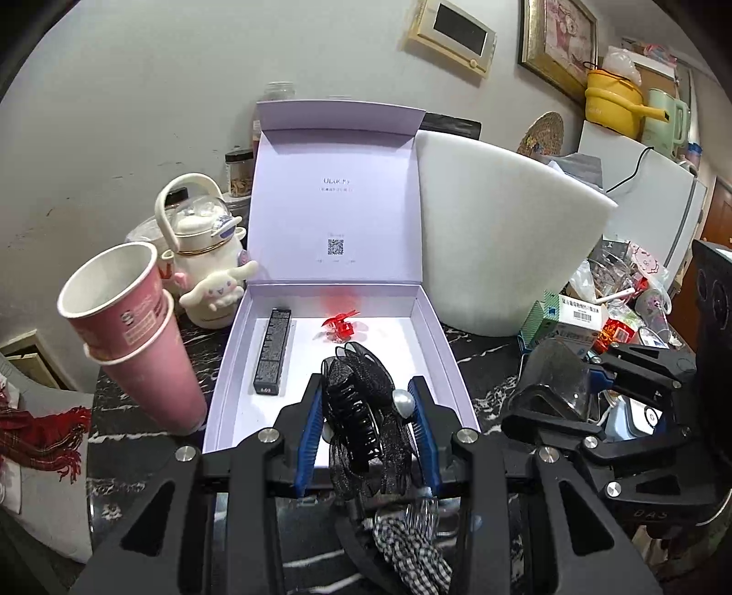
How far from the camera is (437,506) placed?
186 mm

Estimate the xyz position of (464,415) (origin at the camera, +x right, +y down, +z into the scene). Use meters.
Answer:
(0.090, 0.095, 0.229)

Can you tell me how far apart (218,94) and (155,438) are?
1.752 ft

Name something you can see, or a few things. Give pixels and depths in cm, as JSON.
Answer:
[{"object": "small red hair clip", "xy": [339, 325], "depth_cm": 34.1}, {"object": "medicine box", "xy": [569, 316], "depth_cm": 30.6}, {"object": "white foam block", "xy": [498, 238], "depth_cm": 30.1}, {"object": "pearl", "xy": [403, 403], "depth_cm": 9.8}, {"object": "black stick-shaped case", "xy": [274, 350], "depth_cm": 29.7}, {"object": "open lilac box", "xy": [437, 338], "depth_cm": 30.3}]

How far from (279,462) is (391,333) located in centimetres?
29.7

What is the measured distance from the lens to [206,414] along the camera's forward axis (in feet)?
0.804

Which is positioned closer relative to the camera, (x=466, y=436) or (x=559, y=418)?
(x=466, y=436)

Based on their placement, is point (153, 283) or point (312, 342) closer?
point (153, 283)

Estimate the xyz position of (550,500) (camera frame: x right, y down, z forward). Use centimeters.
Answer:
(4.6, 4.7, 4.6)

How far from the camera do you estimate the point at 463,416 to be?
0.230 meters

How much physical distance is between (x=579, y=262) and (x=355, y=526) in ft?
1.290

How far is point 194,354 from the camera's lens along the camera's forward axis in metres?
0.304

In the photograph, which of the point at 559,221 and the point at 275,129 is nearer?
the point at 559,221

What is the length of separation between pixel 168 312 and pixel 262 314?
0.607ft

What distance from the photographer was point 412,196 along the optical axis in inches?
13.89

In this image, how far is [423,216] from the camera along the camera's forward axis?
1.180 ft

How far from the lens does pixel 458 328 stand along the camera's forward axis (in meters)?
0.382

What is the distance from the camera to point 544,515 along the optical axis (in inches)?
1.73
